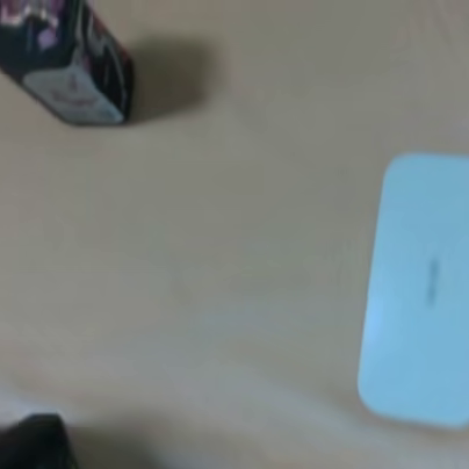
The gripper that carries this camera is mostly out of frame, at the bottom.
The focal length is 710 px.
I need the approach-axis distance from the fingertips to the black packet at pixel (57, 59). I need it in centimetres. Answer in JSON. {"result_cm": 26.7}
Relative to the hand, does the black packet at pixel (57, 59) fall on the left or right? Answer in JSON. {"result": "left"}
